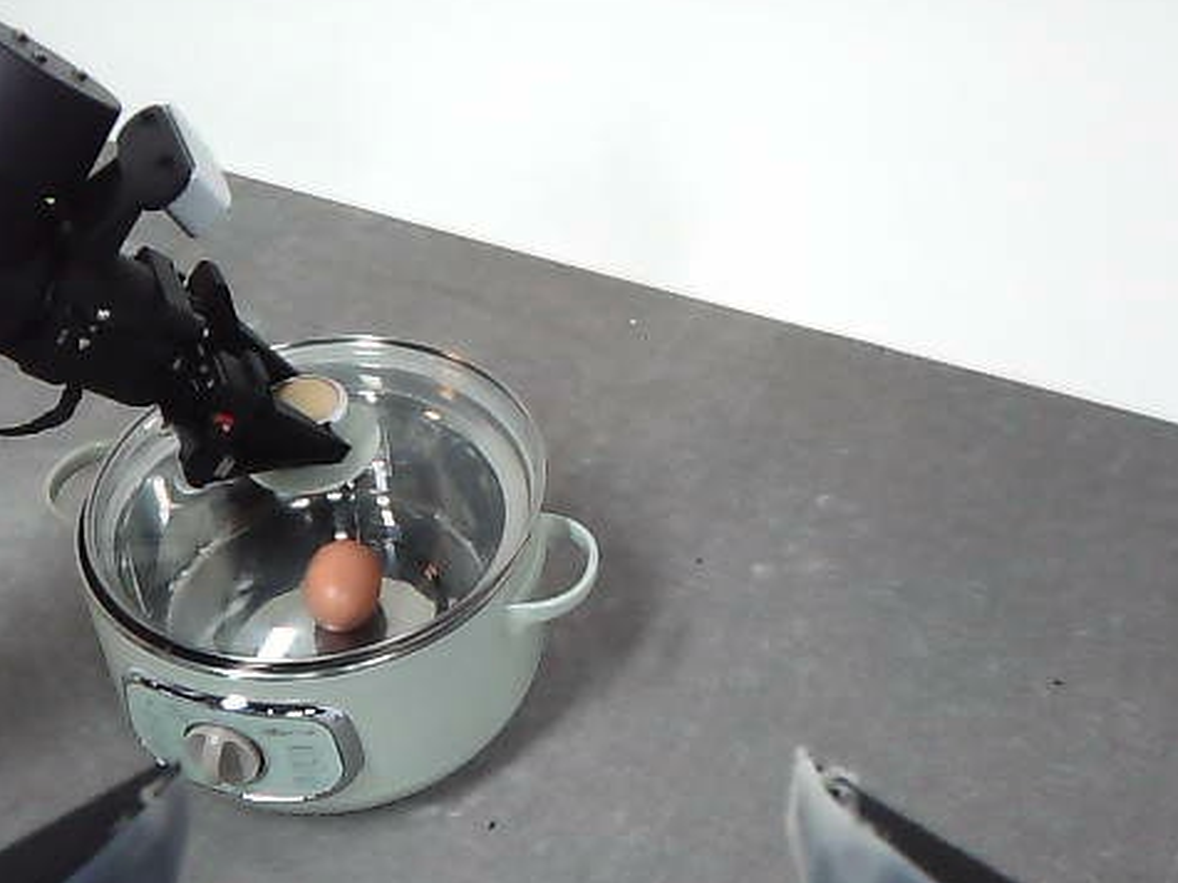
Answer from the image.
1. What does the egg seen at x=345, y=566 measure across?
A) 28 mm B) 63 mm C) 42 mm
C
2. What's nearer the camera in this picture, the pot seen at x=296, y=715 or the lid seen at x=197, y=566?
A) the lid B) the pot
B
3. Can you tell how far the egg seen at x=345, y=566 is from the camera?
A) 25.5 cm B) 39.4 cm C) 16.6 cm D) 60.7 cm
D
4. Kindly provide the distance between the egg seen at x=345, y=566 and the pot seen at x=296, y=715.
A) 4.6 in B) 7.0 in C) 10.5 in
A
